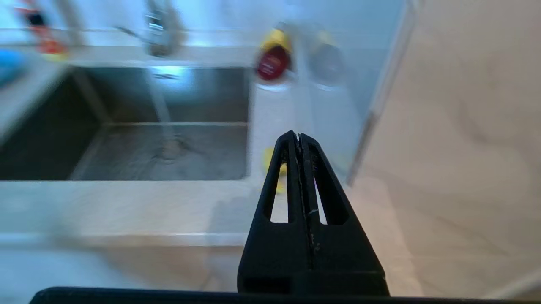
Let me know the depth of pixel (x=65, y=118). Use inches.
approx. 27.8 inches
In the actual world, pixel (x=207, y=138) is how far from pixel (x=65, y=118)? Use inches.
approx. 14.8 inches
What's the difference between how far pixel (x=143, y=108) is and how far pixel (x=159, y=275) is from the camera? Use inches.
approx. 13.9 inches
